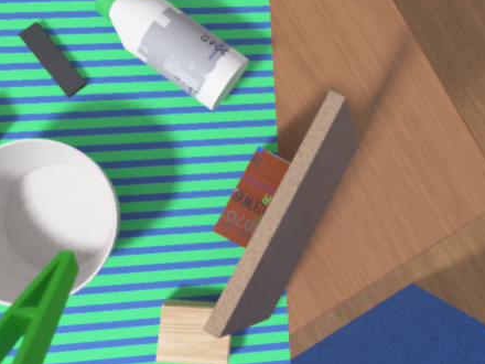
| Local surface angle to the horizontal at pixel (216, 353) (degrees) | 0 deg |
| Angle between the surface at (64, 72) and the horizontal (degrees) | 0 deg |
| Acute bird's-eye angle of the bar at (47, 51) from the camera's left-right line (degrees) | 51 deg |
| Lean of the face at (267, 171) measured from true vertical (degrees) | 90 deg |
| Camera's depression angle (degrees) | 90 deg |
